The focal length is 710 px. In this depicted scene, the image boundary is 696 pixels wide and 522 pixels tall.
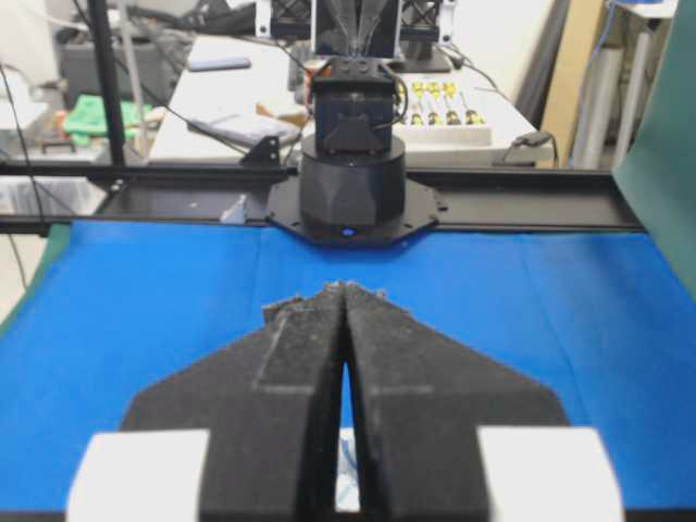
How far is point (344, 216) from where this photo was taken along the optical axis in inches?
30.93

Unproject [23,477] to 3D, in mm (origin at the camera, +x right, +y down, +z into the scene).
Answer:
(-228, 147, 500)

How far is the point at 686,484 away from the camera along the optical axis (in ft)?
1.572

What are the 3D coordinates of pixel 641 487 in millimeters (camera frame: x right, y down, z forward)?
(202, 148, 478)

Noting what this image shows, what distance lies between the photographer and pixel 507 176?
37.22 inches

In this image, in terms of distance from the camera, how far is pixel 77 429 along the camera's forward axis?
0.541m

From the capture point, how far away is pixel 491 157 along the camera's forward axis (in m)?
1.097

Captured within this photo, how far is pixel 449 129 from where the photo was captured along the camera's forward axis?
1.115 metres

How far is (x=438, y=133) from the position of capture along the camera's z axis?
43.98 inches

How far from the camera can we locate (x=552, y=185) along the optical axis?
37.15 inches

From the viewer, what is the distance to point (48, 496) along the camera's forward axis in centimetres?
48.6

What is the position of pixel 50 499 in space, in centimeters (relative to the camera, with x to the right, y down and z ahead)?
(-20.1, 15.8, 48.4)
